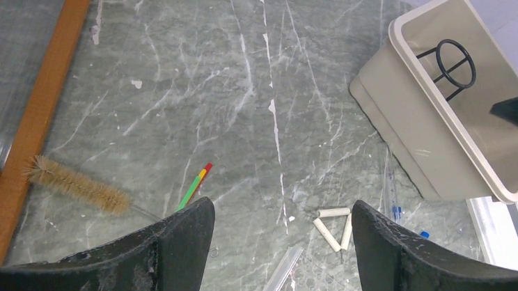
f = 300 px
Would the beige bin at (468,156) sit on the left once the photo is rotated through 180 degrees? Return JSON.
Answer:
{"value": "yes"}
Is the tan bristle brush at (48,173) closest to the right or left edge of the photo? Return JSON.
Answer:
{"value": "left"}
